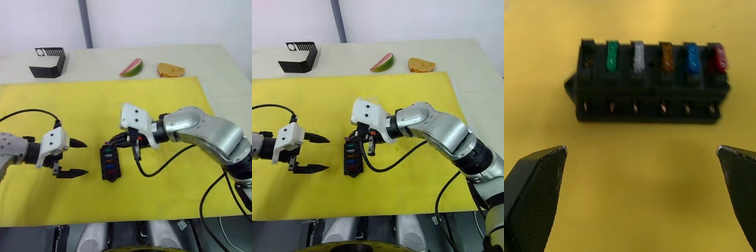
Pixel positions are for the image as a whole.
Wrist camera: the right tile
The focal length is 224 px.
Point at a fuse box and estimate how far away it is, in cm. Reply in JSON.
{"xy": [650, 85], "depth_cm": 12.7}
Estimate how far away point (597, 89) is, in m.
0.129
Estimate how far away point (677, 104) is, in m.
0.136
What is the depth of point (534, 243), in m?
0.069
